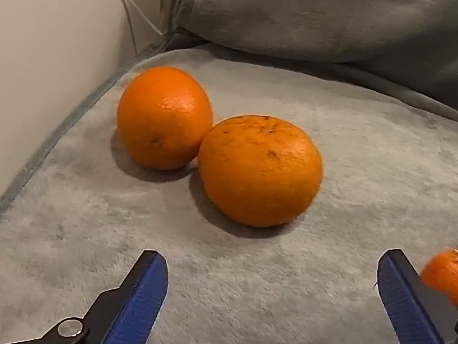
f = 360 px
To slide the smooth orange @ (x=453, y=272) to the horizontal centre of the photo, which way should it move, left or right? left
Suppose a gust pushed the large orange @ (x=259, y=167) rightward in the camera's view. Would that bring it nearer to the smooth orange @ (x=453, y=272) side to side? yes
